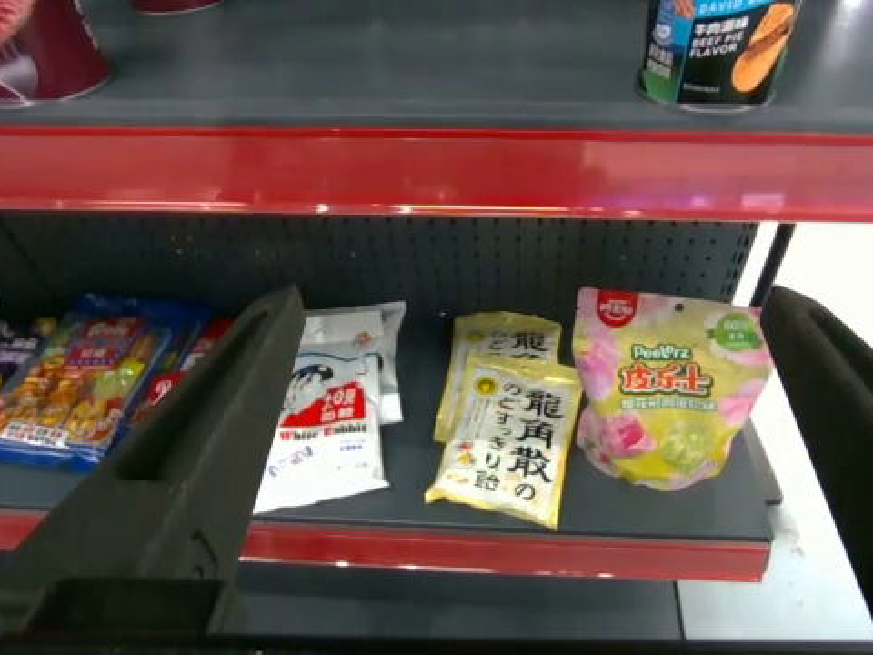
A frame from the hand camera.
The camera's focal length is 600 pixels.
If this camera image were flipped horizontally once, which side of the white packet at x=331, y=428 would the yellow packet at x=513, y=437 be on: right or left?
left
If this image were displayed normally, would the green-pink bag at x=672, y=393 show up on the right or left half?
right
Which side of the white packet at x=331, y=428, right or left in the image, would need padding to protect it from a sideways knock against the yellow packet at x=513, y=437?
right
